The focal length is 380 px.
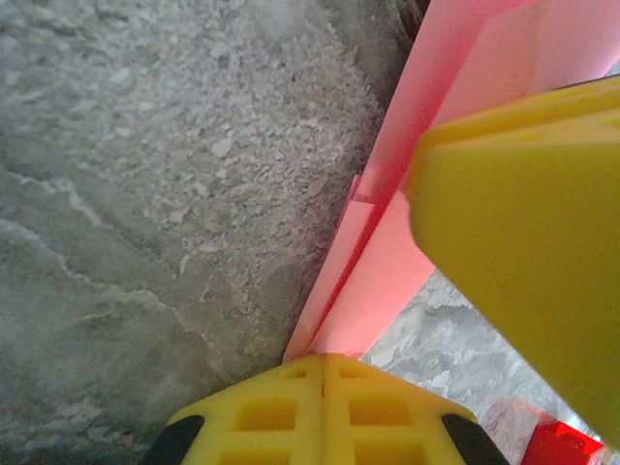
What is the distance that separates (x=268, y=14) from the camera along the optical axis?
0.209ft

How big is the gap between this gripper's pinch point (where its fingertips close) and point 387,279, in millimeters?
29

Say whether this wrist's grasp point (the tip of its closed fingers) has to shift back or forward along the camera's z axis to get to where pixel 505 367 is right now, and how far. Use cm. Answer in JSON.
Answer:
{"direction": "forward", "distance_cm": 9.3}

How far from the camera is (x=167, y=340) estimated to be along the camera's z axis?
6.7 cm

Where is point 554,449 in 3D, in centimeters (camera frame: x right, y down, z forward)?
(15.8, 14.3, 24.7)

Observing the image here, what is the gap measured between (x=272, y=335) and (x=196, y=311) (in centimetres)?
2.0

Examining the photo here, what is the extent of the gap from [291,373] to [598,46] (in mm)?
96

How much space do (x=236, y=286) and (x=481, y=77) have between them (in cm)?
6.5

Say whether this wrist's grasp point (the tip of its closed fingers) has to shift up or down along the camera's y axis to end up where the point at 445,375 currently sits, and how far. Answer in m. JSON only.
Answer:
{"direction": "down", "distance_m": 0.019}

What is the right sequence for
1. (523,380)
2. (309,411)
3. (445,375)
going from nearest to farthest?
1. (309,411)
2. (445,375)
3. (523,380)

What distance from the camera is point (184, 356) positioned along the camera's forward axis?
69 mm

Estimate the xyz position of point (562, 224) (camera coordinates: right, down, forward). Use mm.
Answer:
(28, -1, 42)

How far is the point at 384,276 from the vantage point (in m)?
0.09

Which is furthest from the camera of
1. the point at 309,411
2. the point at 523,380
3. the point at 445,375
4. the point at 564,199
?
the point at 523,380

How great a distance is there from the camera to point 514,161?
46mm

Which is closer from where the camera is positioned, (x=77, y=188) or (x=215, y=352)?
(x=77, y=188)

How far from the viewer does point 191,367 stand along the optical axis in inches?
2.80

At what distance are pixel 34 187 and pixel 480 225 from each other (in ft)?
0.20

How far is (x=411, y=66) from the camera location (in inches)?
3.12

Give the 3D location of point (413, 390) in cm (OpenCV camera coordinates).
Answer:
(1.8, 2.9, 7.0)

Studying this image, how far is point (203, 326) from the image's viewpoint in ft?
0.23

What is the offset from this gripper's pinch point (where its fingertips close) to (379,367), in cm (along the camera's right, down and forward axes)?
(1.8, 0.5, 1.9)

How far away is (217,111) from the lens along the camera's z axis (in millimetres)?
62

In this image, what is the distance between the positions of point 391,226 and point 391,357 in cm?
4.9

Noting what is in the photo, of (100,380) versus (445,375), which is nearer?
(100,380)

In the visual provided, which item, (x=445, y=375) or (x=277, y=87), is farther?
(x=445, y=375)

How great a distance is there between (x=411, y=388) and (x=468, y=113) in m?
0.06
